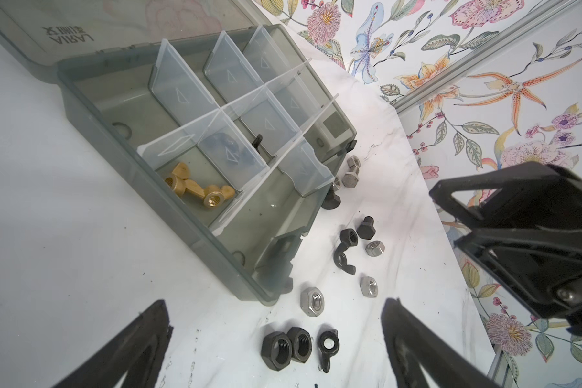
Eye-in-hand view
fingers to the silver nut located at (312, 301) forward along the approach axis: 3.7 in.
sideways alignment to the silver nut located at (312, 301): Right by 1.6 in.
